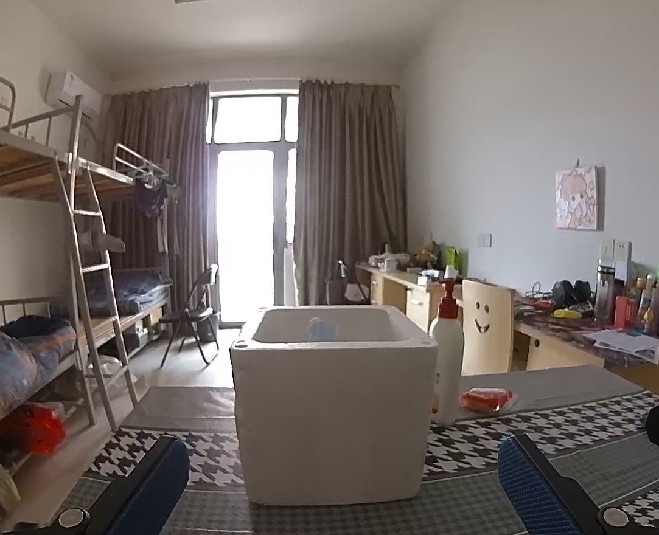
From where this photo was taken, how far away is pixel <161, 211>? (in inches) 127.1 in
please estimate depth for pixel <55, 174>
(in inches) 57.5 in
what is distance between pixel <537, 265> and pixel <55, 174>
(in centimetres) 255.2 cm
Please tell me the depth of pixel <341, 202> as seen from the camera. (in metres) 3.966 m
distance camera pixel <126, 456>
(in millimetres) 361 mm
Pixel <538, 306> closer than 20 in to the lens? no
